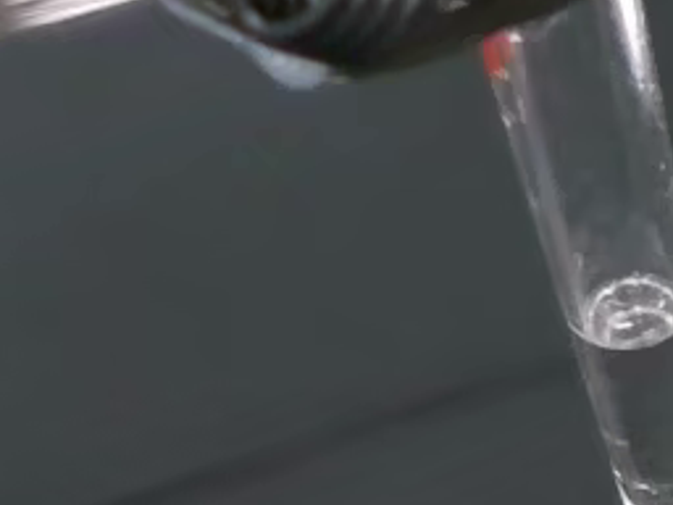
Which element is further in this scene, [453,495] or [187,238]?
[187,238]

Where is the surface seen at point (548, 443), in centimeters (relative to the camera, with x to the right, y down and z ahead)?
(7.1, 6.4, 53.9)

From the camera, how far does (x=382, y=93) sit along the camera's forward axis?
715mm

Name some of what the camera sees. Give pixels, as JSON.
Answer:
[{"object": "clear test tube", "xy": [621, 274]}]

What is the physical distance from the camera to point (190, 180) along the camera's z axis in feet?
2.232

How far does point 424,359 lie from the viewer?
1.895ft

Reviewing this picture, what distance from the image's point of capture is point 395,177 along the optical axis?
0.666 metres

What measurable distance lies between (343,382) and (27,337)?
5.02 inches

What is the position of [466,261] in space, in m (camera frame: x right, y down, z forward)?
(0.050, 0.004, 0.617)

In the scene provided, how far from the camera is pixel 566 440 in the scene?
53.9 cm

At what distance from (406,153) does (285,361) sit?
133 mm

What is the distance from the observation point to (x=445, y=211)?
0.643m

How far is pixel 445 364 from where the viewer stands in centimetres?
57.4

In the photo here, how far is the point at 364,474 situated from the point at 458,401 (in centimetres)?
4.6

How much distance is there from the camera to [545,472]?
0.529 meters

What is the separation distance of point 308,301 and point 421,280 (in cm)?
4.4

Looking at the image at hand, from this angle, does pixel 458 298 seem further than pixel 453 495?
Yes
